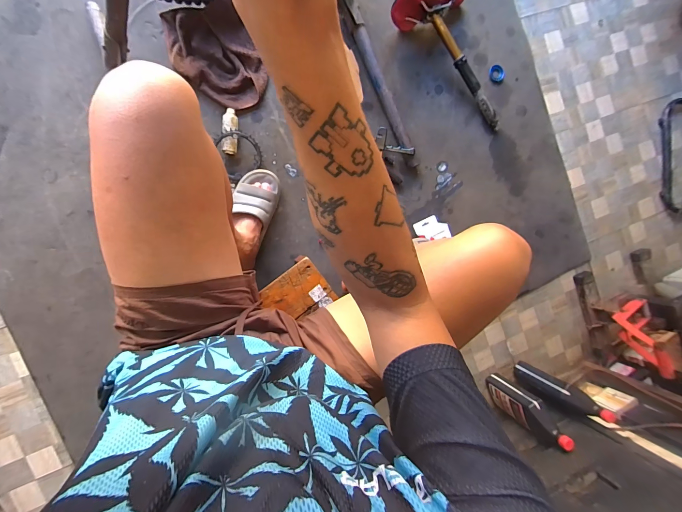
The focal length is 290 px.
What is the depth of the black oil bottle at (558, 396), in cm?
90.2
